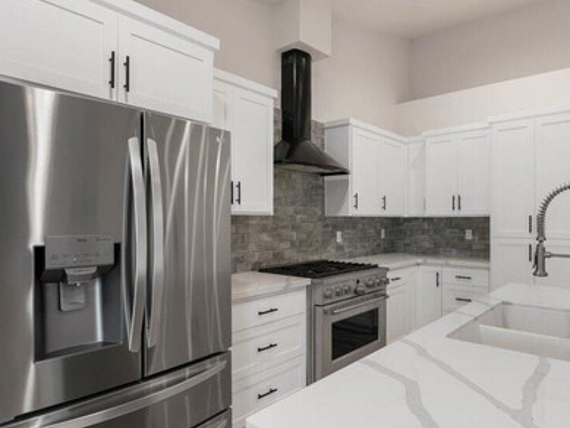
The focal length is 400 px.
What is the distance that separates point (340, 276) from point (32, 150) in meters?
2.12

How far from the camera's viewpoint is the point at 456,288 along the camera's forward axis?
3.90 m

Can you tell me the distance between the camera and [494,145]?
3677 millimetres

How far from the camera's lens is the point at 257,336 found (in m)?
2.50

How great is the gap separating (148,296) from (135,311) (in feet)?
0.26

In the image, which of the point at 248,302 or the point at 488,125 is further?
the point at 488,125

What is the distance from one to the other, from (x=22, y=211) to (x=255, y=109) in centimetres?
185

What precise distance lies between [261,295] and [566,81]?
11.8 ft

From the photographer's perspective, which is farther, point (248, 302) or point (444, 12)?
point (444, 12)

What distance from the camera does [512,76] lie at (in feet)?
13.6

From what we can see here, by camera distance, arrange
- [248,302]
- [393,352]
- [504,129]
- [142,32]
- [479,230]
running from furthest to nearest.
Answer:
[479,230] > [504,129] > [248,302] > [142,32] > [393,352]

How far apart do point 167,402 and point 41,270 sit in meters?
0.75

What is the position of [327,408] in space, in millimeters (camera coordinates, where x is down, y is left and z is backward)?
(416, -94, -843)

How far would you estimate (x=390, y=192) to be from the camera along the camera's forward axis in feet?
14.1

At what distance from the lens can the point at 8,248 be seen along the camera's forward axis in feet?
4.58

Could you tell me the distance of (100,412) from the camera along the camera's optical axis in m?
1.55

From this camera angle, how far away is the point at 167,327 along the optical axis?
175cm

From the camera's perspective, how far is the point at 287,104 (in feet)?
11.8

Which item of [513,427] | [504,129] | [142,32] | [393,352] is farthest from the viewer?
[504,129]

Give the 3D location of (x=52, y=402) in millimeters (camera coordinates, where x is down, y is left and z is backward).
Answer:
(651, 791, -1461)

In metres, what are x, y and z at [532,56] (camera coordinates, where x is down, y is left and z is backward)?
(-1.64, -2.60, -3.99)

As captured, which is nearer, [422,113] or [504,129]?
[504,129]

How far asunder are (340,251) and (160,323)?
2.75 m
